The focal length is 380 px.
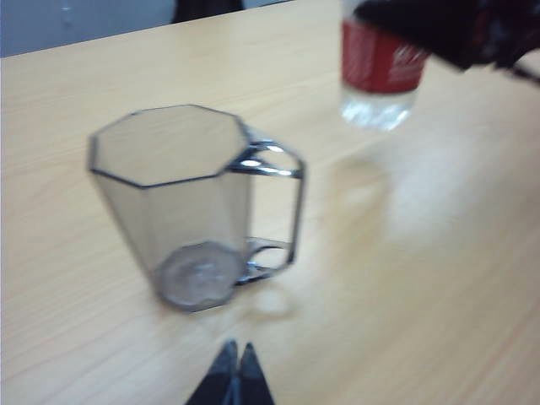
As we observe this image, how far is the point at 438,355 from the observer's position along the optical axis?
214mm

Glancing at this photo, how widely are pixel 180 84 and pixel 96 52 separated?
0.199 m

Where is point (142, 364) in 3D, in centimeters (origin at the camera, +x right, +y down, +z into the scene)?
(-7.4, 8.7, 21.0)

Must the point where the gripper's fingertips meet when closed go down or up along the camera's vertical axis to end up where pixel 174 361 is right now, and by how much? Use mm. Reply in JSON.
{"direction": "down", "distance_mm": 49}

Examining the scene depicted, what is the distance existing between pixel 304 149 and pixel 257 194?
8.4cm

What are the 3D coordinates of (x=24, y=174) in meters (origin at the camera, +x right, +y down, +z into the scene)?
(-0.228, -0.027, 0.348)

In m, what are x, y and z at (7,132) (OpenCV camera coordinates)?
(-0.287, -0.076, 0.409)

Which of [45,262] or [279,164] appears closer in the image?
[45,262]

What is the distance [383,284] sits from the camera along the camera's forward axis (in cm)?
25.1

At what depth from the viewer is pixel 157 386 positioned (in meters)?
0.201

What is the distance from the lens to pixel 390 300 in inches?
9.52

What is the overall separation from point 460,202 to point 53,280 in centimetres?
31.0

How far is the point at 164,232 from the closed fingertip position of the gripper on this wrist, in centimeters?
10.4

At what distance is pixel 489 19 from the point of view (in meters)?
0.246

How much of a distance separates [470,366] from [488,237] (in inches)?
4.42

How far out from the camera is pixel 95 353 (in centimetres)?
21.4

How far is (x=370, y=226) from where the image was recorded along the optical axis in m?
0.295

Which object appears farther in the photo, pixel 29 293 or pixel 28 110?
pixel 28 110

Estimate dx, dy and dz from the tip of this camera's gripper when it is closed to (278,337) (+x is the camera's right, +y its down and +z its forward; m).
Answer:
(0.010, 0.040, 0.127)

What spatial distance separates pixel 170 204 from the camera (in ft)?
0.564

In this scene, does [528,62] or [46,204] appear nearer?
[46,204]

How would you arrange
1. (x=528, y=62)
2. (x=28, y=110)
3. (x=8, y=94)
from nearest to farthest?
(x=28, y=110) < (x=8, y=94) < (x=528, y=62)

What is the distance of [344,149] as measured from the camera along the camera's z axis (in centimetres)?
38.2

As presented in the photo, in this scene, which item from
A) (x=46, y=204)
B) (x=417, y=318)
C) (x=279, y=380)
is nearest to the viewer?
(x=279, y=380)

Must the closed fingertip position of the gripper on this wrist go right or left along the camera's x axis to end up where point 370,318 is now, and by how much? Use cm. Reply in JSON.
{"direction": "right", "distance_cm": 6.6}

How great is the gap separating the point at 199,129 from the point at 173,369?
0.441 ft

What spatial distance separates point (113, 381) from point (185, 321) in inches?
1.88
